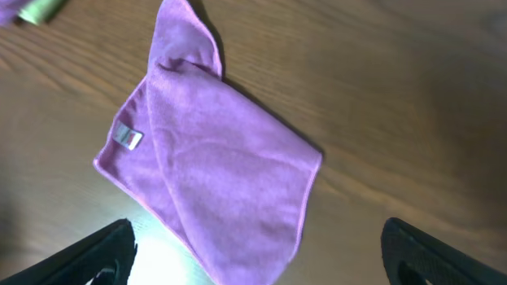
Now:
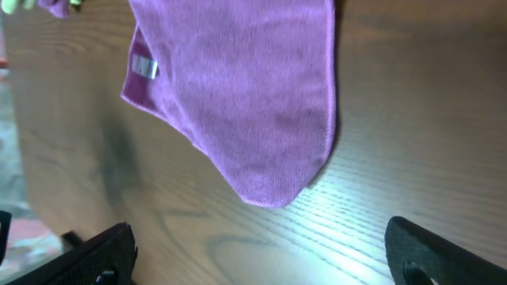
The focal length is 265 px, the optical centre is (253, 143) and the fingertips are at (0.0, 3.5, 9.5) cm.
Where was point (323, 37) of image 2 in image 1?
[305, 182]
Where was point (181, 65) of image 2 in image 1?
[186, 159]
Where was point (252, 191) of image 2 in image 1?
[236, 282]
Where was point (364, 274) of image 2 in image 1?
out of view
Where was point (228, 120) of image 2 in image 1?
[220, 218]
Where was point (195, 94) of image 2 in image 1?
[194, 188]
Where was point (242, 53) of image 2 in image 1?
[248, 171]
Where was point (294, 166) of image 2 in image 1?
[273, 266]
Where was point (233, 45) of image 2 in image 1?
[243, 162]
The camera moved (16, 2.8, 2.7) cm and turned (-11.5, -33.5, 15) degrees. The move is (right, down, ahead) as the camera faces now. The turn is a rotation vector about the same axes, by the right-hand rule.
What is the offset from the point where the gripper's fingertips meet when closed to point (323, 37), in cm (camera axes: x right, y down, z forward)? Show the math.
Same point in image 1: (305, 182)
Lens distortion: small
With the camera's turn undone = (305, 182) rotated by (11.5, 33.5, -15) degrees = (517, 85)
Parallax in x = 517 − 323 = 194 px
Pixels from centre = 517 − 253 = 264 px
Depth = (focal length × move right − pixels from centre × move ahead) / parallax = (265 × 16 − 264 × 2.7) / 194 = (4240 − 712.8) / 194 = 3527.2 / 194 = 18.2 cm
Right of the camera = (x − centre x) × depth / focal length = (323 − 253) × 18.2 / 265 = 4.8 cm
Down from the camera = (y − centre y) × depth / focal length = (37 − 143) × 18.2 / 265 = -7.3 cm
From the fingertips = (right, down, depth) − fingertips = (4.8, -7.3, 18.2) − (0.0, 3.5, 9.5) = (4.8, -10.8, 8.7) cm
Would the fingertips close on that exact spot? no
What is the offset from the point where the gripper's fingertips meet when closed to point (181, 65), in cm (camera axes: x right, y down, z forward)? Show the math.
Same point in image 1: (186, 159)
Lens distortion: small
With the camera's turn undone = (186, 159) rotated by (11.5, 33.5, -15) degrees = (344, 100)
Parallax in x = 344 − 181 = 163 px
Pixels from centre = 344 − 253 = 91 px
Depth = (focal length × move right − pixels from centre × move ahead) / parallax = (265 × 16 − 91 × 2.7) / 163 = (4240 − 245.7) / 163 = 3994.3 / 163 = 24.5 cm
Right of the camera = (x − centre x) × depth / focal length = (181 − 253) × 24.5 / 265 = -6.7 cm
Down from the camera = (y − centre y) × depth / focal length = (65 − 143) × 24.5 / 265 = -7.2 cm
From the fingertips = (right, down, depth) − fingertips = (-6.7, -7.2, 24.5) − (0.0, 3.5, 9.5) = (-6.7, -10.7, 15.0) cm
Would the fingertips close on that exact spot? no
